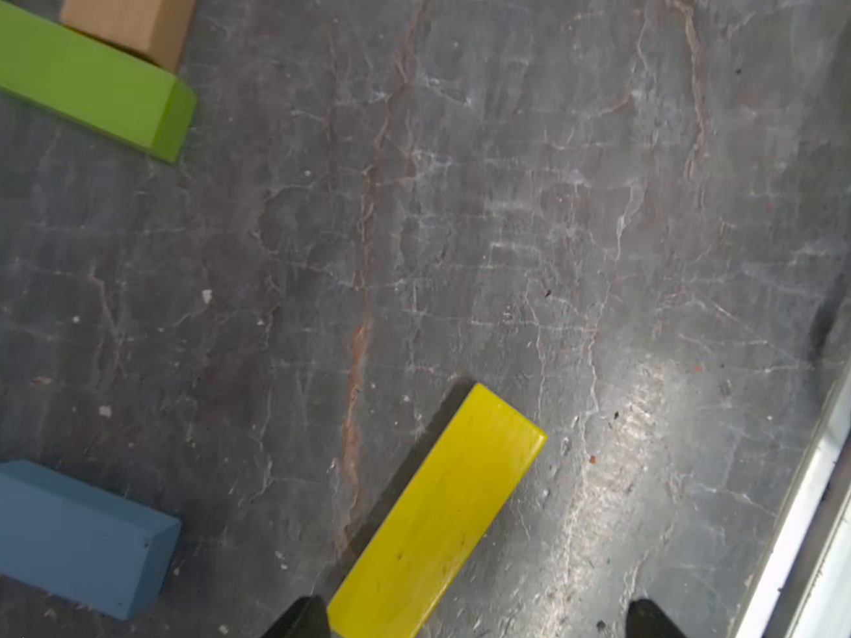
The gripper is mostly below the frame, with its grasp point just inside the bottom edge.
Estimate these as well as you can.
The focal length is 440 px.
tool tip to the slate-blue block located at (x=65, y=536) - 13.7 cm
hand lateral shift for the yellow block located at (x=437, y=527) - left: 1.1 cm
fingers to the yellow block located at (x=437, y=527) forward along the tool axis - 4.2 cm
